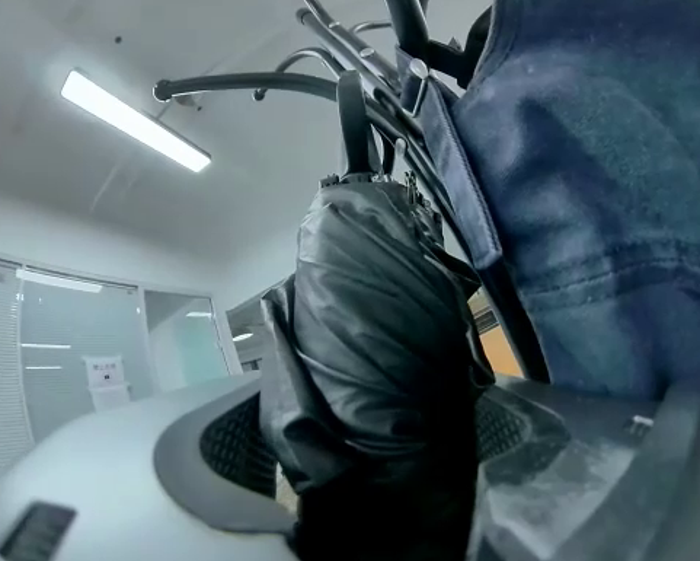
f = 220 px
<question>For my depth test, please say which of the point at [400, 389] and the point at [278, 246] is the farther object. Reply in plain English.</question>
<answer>That's the point at [278, 246].</answer>
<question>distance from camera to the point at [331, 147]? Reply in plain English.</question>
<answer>About 8.0 ft from the camera.</answer>
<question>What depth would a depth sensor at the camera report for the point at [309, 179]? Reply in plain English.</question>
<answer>That's 8.6 ft.</answer>
